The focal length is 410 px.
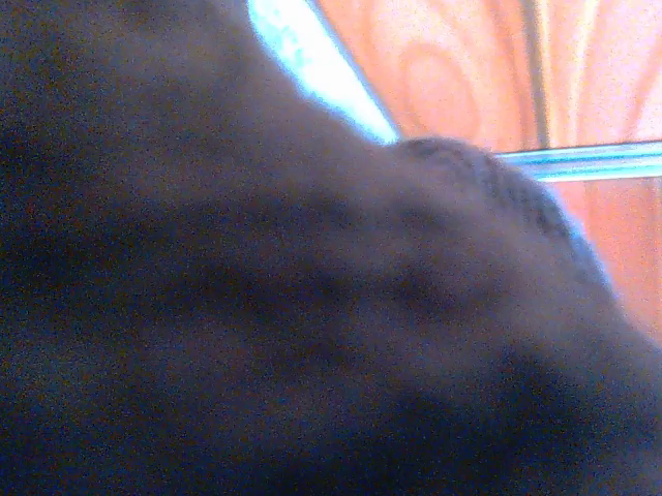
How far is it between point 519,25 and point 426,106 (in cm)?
16.2

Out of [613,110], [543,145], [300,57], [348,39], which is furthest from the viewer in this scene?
[543,145]

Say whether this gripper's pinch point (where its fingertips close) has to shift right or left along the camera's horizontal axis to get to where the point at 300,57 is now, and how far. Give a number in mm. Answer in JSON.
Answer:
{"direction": "left", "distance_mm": 29}

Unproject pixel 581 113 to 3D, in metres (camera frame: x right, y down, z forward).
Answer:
(0.317, -0.170, 0.507)

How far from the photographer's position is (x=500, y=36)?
414mm

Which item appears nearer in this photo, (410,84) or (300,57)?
(300,57)

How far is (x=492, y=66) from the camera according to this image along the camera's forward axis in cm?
45.5

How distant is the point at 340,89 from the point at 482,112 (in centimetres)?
22.8

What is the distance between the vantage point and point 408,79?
0.50 m

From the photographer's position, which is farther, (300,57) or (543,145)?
(543,145)

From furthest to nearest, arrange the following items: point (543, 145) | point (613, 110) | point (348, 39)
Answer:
point (543, 145), point (613, 110), point (348, 39)

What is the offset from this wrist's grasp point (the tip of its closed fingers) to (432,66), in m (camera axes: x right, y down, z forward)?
(0.117, -0.245, 0.375)

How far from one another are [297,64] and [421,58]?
18.3cm

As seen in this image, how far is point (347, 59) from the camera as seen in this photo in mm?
429

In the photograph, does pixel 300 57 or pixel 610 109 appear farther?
pixel 610 109

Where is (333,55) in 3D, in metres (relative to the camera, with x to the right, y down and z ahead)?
(0.002, -0.192, 0.402)

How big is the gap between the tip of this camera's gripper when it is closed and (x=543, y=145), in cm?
61.0

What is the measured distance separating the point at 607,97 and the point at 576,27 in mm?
127

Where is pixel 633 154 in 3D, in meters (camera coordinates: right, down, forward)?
(0.410, -0.126, 0.541)

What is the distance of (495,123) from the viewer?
21.83 inches

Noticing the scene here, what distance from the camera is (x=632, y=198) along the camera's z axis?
1.797ft

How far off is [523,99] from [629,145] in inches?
6.89

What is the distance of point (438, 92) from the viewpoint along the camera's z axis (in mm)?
514

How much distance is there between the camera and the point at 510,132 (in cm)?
57.1

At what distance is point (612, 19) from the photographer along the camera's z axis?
0.38 m

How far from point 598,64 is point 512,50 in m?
0.10
